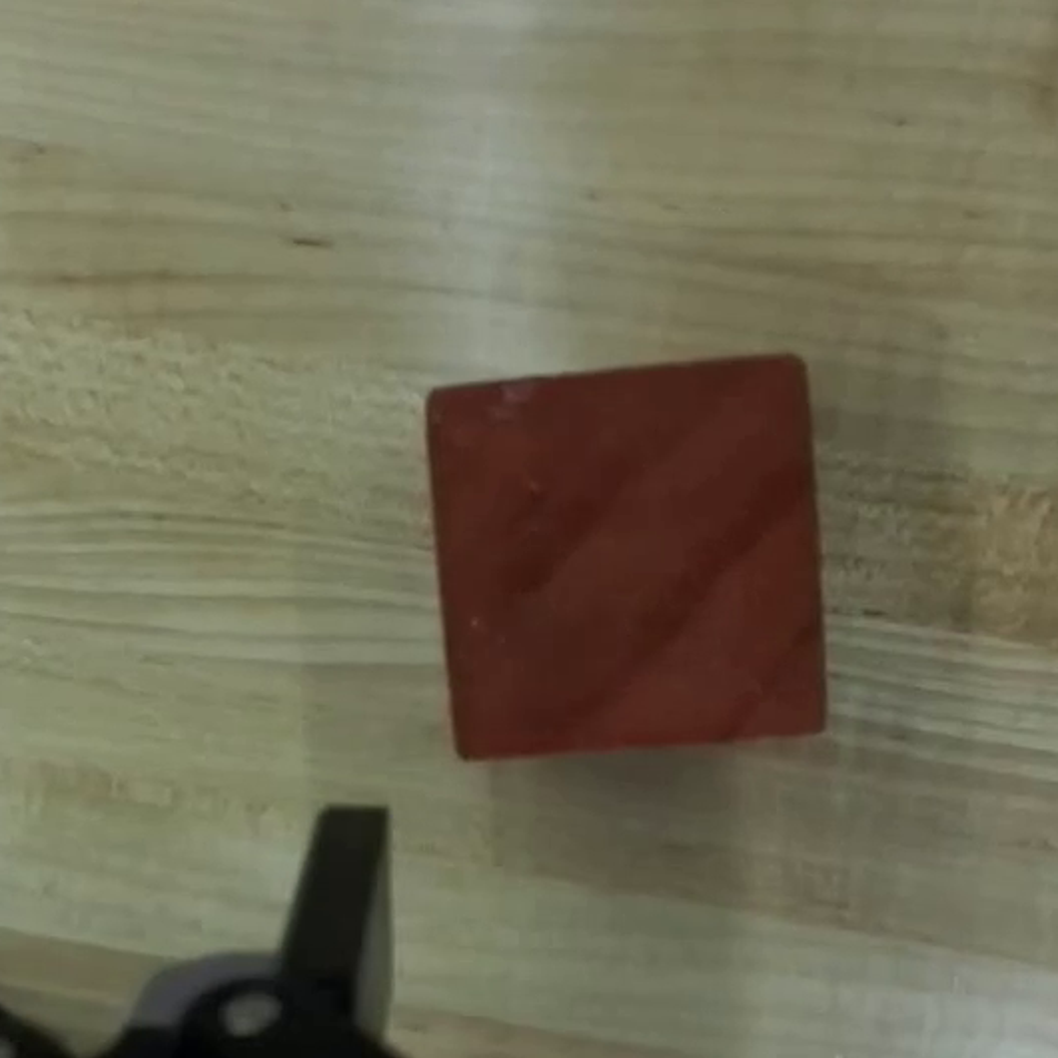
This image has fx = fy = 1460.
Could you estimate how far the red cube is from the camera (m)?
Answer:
around 0.184 m
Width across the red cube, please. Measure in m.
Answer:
around 0.048 m
